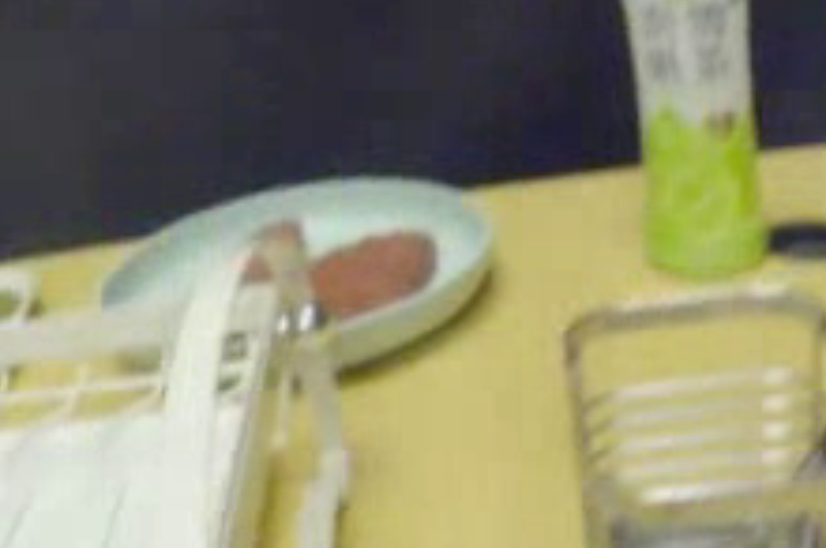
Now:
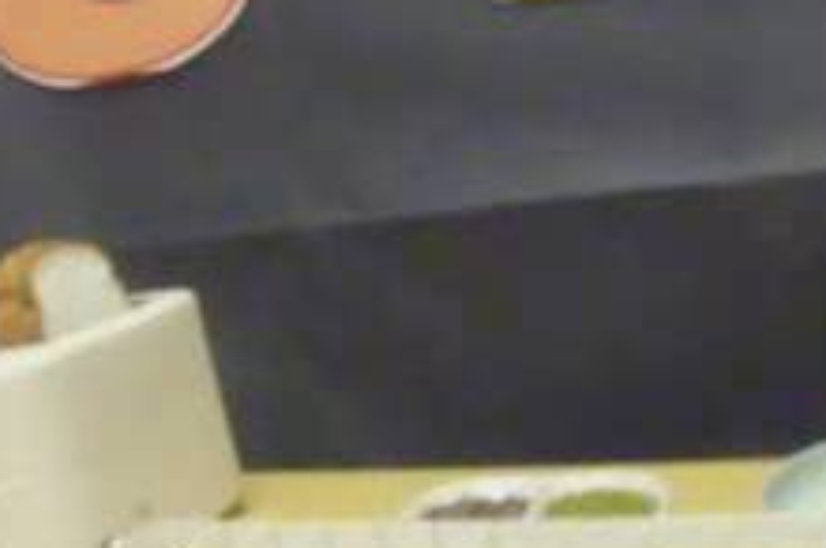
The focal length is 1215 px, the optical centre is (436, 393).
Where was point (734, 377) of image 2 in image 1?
[125, 160]
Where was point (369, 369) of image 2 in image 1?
out of view
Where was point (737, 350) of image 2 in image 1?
[114, 140]
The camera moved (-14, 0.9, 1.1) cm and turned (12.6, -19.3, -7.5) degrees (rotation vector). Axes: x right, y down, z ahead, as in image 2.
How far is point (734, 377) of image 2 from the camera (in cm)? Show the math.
In image 1: (125, 160)
Lens distortion: too large to triangulate
Estimated depth ≈ 85.7 cm
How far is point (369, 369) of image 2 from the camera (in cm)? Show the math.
In image 1: out of view, so can't triangulate
Estimated depth ≈ 94.3 cm
